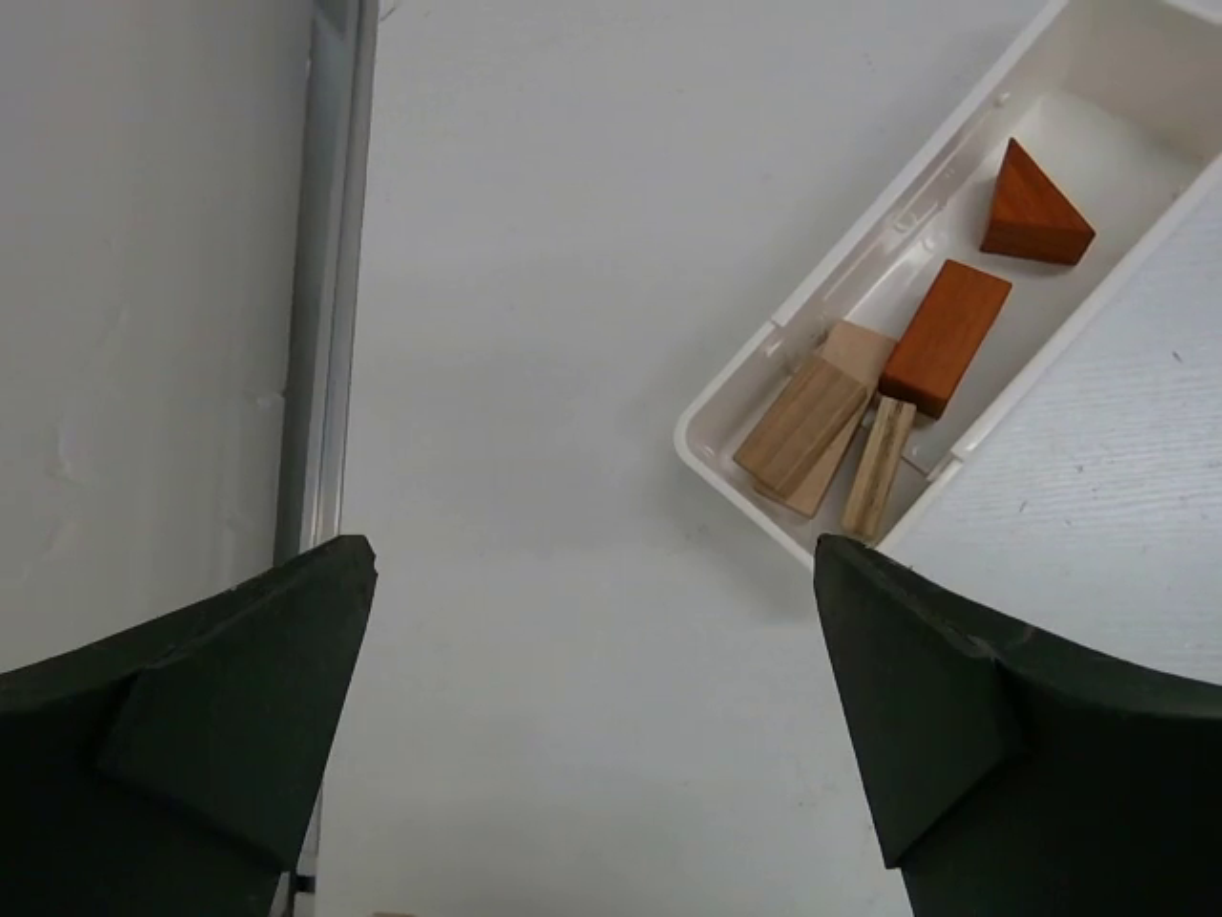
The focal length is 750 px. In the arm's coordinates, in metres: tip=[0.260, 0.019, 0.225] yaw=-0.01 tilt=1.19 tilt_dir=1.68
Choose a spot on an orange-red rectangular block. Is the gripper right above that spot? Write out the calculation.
Orange-red rectangular block: at (949, 339)
Where the gripper would land: (736, 625)
Gap right in the picture: about 0.103 m
Gap up in the picture: about 0.115 m
Picture right, in the arm's axes = (cos(yaw), sin(yaw)) = (cos(-0.01), sin(-0.01)) = (1.000, -0.010)
Picture up, in the arm's axes = (-sin(yaw), cos(yaw)) = (0.010, 1.000)
Move = gap right * picture right + gap up * picture up = 0.103 * (1.000, -0.010) + 0.115 * (0.010, 1.000) = (0.104, 0.114) m
Goal = tip + move = (0.260, 0.019) + (0.104, 0.114) = (0.364, 0.133) m
Distance to move = sqrt(0.104^2 + 0.114^2) = 0.154 m
Lined up (within 0.02 m)? 0.154 >= 0.02, so no
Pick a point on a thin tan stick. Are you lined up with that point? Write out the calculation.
Thin tan stick: at (879, 469)
Where the gripper would land: (736, 625)
Gap right in the picture: about 0.068 m
Gap up in the picture: about 0.062 m
Picture right, in the arm's axes = (cos(yaw), sin(yaw)) = (cos(-0.01), sin(-0.01)) = (1.000, -0.010)
Picture up, in the arm's axes = (-sin(yaw), cos(yaw)) = (0.010, 1.000)
Move = gap right * picture right + gap up * picture up = 0.068 * (1.000, -0.010) + 0.062 * (0.010, 1.000) = (0.069, 0.061) m
Goal = tip + move = (0.260, 0.019) + (0.069, 0.061) = (0.329, 0.080) m
Distance to move = sqrt(0.069^2 + 0.061^2) = 0.092 m
Lined up (within 0.02 m)? 0.092 >= 0.02, so no
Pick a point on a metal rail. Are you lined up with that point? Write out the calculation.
Metal rail: at (327, 287)
Where the gripper would land: (736, 625)
Gap right in the picture: about -0.244 m
Gap up in the picture: about 0.215 m
Picture right, in the arm's axes = (cos(yaw), sin(yaw)) = (cos(-0.01), sin(-0.01)) = (1.000, -0.010)
Picture up, in the arm's axes = (-sin(yaw), cos(yaw)) = (0.010, 1.000)
Move = gap right * picture right + gap up * picture up = -0.244 * (1.000, -0.010) + 0.215 * (0.010, 1.000) = (-0.242, 0.217) m
Goal = tip + move = (0.260, 0.019) + (-0.242, 0.217) = (0.018, 0.236) m
Distance to move = sqrt((-0.242)^2 + 0.217^2) = 0.325 m
Lined up (within 0.02 m)? 0.325 >= 0.02, so no
